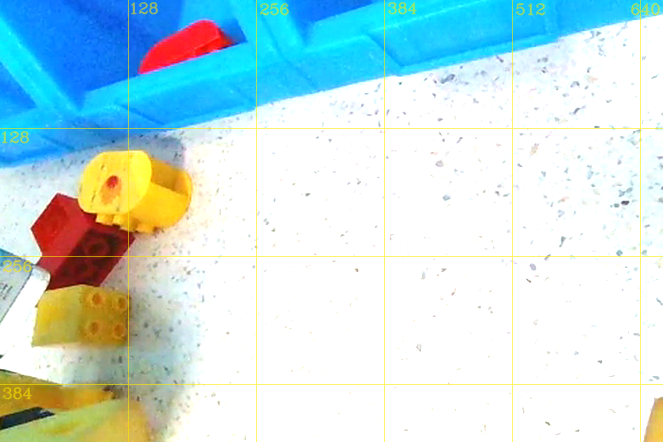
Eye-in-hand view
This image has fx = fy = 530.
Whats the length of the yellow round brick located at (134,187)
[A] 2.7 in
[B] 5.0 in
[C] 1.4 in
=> [A] 2.7 in
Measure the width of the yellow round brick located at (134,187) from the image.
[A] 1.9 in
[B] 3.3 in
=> [A] 1.9 in
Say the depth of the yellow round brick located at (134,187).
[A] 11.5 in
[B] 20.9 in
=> [A] 11.5 in
